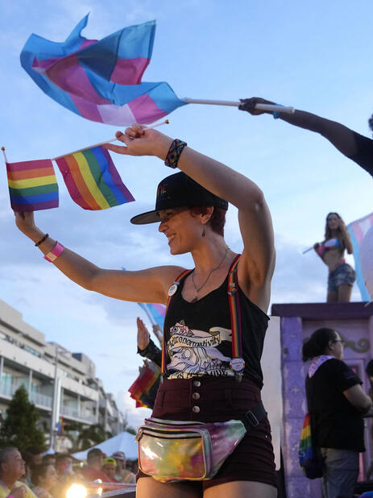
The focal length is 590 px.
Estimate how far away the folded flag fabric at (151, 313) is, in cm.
675.8
